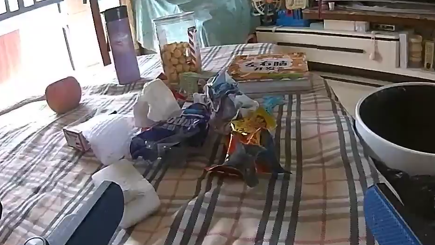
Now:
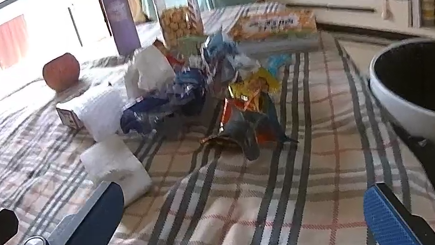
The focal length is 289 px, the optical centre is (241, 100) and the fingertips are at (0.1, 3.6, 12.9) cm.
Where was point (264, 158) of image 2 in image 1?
[260, 186]
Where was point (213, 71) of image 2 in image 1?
[216, 108]
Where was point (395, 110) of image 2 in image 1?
[376, 147]
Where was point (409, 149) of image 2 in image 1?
[387, 180]
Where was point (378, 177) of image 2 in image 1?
[359, 203]
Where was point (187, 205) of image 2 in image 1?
[194, 224]
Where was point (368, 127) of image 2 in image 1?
[352, 162]
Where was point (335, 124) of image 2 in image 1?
[323, 159]
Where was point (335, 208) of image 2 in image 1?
[323, 228]
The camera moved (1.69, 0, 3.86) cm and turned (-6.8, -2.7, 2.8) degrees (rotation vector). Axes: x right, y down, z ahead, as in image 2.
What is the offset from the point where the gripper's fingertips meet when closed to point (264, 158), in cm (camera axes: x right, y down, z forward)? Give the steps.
Same point in image 1: (260, 186)
Lens distortion: too large to triangulate
Depth ≈ 24.7 cm
Right of the camera = (x - centre x) · depth / focal length = (264 - 241) · 24.7 / 289 = 2.0 cm
Down from the camera = (y - centre y) · depth / focal length = (158 - 100) · 24.7 / 289 = 5.0 cm
From the fingertips = (right, down, depth) - fingertips = (2.0, 5.0, 24.7) - (0.1, 3.6, 12.9) = (1.9, 1.4, 11.8) cm
Between the fingers? no
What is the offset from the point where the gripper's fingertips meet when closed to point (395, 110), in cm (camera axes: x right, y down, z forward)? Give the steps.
Same point in image 1: (376, 147)
Lens distortion: too large to triangulate
Depth ≈ 24.1 cm
Right of the camera ≈ 14.3 cm
Down from the camera ≈ 0.9 cm
From the fingertips = (right, down, depth) - fingertips = (14.3, 0.9, 24.1) - (0.1, 3.6, 12.9) = (14.2, -2.7, 11.2) cm
Between the fingers? no
